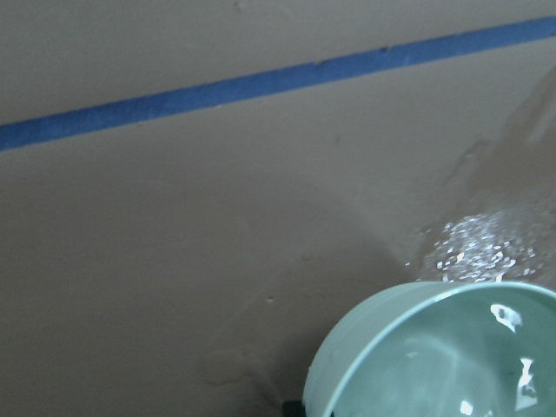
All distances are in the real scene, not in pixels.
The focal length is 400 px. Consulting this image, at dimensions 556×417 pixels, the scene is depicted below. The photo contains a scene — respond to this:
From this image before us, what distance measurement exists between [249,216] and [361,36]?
0.094m

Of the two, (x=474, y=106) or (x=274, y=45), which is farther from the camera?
(x=474, y=106)

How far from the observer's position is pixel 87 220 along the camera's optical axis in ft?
0.557

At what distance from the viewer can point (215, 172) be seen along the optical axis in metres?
0.176

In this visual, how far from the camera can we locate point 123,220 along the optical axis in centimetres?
17.2

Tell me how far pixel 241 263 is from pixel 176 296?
0.106 ft

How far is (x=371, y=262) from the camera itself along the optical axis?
19.5 centimetres

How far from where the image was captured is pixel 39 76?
0.520 feet

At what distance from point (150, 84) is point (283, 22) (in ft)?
0.203

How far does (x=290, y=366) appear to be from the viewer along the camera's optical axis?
0.638 ft

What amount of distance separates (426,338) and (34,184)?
0.178 m

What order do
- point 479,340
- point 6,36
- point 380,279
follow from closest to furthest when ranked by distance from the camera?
point 6,36 → point 479,340 → point 380,279

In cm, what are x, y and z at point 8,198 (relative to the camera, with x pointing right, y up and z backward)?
(-10.9, 0.5, -16.3)

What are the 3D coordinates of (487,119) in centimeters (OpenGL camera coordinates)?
(10.1, 4.4, -19.4)

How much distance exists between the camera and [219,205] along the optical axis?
0.584 feet

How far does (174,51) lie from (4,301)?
0.413ft

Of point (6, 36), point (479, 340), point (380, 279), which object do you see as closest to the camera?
point (6, 36)

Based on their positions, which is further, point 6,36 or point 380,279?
point 380,279

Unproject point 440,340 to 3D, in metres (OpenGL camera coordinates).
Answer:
(0.071, -0.057, -0.178)

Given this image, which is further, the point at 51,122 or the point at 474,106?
the point at 474,106

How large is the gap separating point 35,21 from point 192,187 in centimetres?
8.7

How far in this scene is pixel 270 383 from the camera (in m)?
0.194

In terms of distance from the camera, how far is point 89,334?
0.177m
